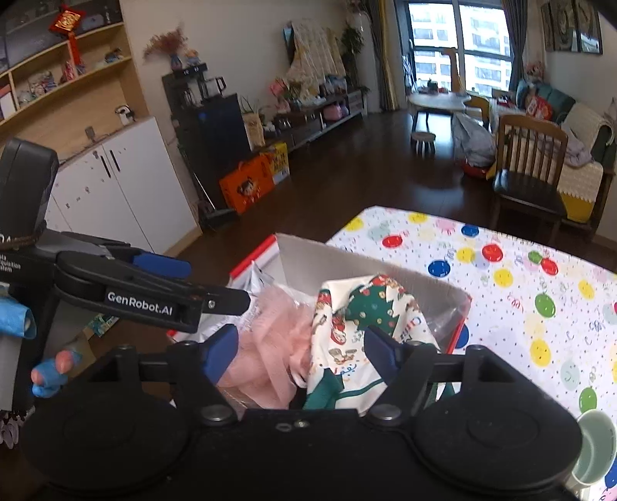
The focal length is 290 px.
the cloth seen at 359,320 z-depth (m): 0.3
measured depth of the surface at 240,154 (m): 2.1
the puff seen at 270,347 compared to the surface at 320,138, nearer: puff seen at 270,347
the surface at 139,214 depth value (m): 1.5
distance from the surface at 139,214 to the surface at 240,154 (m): 1.0
